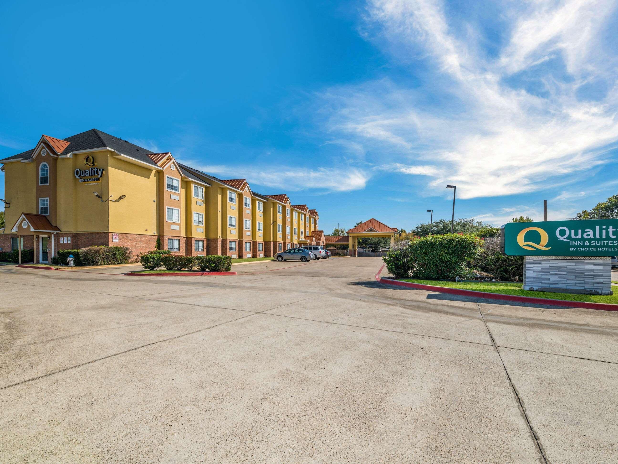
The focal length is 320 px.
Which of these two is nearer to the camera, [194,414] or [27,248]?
[194,414]

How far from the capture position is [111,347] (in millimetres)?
5213

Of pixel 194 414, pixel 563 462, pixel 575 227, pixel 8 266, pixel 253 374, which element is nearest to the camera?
pixel 563 462

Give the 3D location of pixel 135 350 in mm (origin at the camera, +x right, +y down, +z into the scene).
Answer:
(-2721, 1872, 5037)

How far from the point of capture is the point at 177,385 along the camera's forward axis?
150 inches

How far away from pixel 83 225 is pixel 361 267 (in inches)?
902

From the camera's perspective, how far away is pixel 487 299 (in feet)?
33.8

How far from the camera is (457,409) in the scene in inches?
129

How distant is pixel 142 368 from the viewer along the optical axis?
4334 millimetres

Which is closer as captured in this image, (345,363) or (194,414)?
(194,414)

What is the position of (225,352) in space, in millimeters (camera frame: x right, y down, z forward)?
(-1300, 1893, 4978)

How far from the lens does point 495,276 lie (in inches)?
591

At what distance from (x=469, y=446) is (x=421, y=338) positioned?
10.6 feet

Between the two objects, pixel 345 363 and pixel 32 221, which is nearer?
pixel 345 363

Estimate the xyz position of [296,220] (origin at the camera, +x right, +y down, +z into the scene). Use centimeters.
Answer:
(-250, -221, 6230)

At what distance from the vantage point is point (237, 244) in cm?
4074

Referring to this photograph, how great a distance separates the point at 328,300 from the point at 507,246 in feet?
25.4

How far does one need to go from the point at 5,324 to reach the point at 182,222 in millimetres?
27344

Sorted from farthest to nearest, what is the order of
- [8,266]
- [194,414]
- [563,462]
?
1. [8,266]
2. [194,414]
3. [563,462]

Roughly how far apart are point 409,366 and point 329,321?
2.82 m

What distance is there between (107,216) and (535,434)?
1124 inches

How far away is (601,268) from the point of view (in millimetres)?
10693

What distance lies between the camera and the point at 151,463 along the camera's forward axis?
244cm
